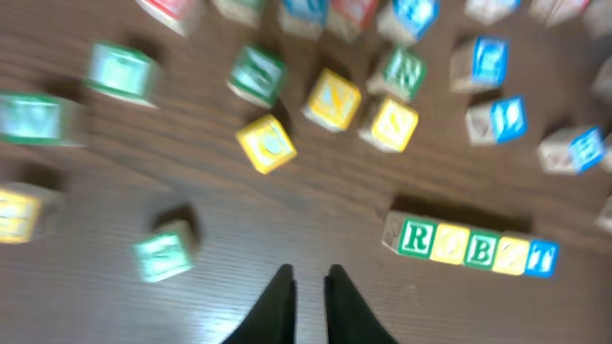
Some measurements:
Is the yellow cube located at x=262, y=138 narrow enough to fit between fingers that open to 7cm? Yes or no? Yes
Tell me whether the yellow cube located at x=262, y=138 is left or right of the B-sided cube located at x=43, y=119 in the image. Right
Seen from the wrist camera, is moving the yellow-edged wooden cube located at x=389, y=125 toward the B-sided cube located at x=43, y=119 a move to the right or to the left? Left
